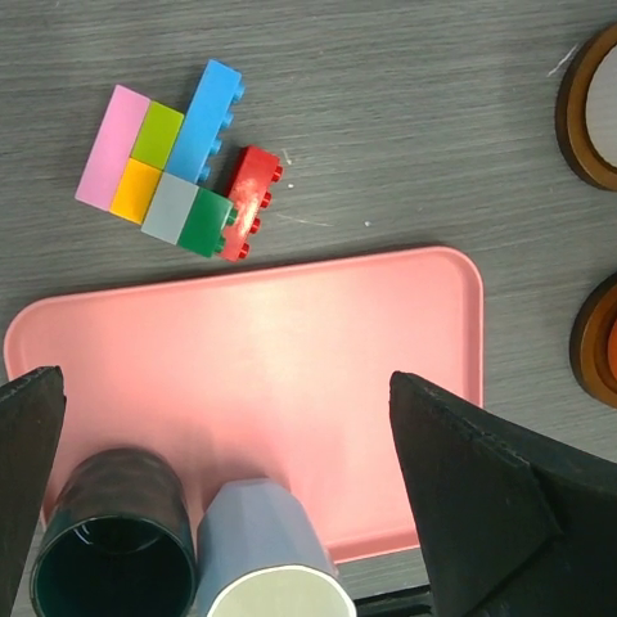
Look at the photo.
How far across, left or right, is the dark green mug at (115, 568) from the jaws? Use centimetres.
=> 7.5 cm left
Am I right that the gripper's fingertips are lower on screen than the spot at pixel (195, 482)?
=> no
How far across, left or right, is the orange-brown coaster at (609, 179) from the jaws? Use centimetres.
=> 24.8 cm right
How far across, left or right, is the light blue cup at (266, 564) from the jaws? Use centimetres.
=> 1.9 cm right
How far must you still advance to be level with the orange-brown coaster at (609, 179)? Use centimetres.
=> about 21.5 cm
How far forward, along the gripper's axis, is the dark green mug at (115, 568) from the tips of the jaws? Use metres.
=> about 0.021 m
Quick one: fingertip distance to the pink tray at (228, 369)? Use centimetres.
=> about 21.8 cm
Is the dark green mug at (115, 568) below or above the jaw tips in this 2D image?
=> below
